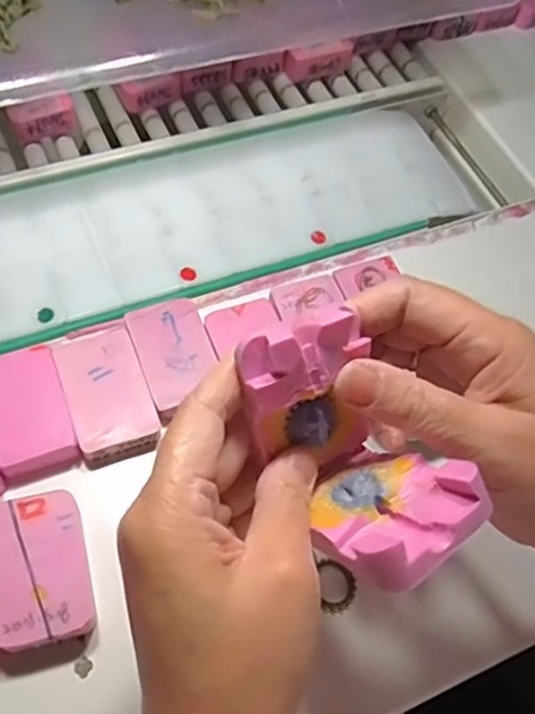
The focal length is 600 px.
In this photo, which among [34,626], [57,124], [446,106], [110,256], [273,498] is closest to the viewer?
[273,498]

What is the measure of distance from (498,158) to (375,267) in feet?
0.615

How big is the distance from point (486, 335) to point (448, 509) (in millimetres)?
66

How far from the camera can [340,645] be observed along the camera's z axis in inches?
11.75

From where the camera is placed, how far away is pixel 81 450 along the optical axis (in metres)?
0.318

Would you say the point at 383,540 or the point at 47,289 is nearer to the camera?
the point at 383,540

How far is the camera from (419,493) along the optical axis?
0.202 m

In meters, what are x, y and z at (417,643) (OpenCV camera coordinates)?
(0.078, 0.150, 0.310)

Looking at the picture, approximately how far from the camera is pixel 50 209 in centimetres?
40.0

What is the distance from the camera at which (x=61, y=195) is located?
40.9 cm

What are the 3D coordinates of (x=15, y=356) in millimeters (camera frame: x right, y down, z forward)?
(-145, 0, 337)

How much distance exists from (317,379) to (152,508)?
0.071m

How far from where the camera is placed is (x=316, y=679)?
0.290 meters

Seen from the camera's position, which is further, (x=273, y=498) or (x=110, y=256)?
(x=110, y=256)

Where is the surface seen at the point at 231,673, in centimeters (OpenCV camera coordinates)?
(-1.0, 8.9, 16.3)

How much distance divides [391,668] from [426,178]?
340 millimetres

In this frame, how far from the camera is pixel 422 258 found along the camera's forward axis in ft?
1.958

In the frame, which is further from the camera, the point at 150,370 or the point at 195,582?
the point at 150,370

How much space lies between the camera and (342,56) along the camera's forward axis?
508 millimetres

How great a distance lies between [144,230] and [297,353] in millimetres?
239

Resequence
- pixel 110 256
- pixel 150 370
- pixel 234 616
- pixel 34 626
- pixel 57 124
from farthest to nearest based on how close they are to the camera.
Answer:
pixel 57 124
pixel 110 256
pixel 150 370
pixel 34 626
pixel 234 616

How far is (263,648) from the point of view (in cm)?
16.7

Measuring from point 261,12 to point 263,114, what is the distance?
11.0 cm
